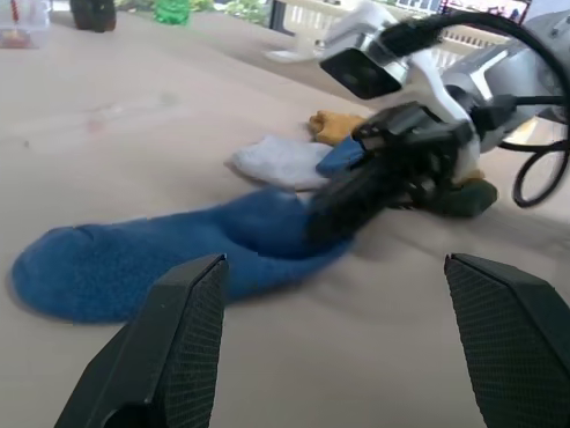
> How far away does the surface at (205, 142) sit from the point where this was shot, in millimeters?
Approximately 382 millimeters
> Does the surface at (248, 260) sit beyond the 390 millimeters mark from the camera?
No
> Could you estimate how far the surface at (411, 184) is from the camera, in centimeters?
Approximately 26.8 centimeters
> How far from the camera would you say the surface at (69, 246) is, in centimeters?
Approximately 22.1 centimeters
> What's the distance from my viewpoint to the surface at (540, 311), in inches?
Approximately 2.7 inches
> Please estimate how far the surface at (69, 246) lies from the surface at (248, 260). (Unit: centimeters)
Approximately 8.8 centimeters
